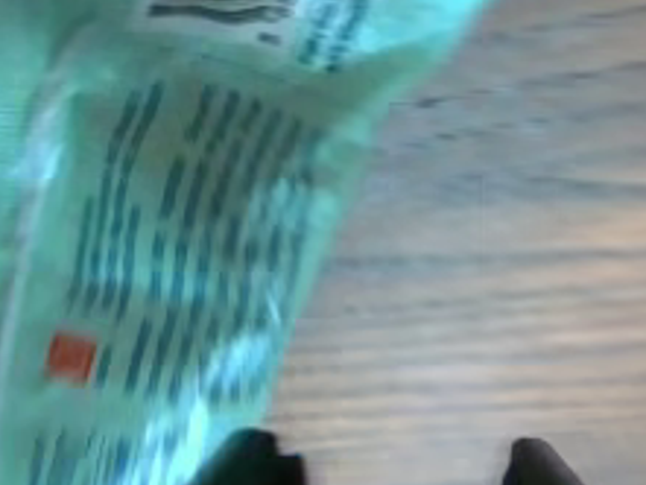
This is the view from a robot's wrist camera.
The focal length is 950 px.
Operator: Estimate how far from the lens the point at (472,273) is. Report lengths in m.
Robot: ~0.140 m
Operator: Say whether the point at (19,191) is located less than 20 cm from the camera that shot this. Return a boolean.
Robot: true
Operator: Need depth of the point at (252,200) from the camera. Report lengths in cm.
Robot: ~10.3 cm
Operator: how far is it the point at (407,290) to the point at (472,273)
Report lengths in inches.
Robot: ~0.4 in
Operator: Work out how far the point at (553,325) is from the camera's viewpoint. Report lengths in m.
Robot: ~0.148 m
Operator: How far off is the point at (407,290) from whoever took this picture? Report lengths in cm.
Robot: ~14.2 cm
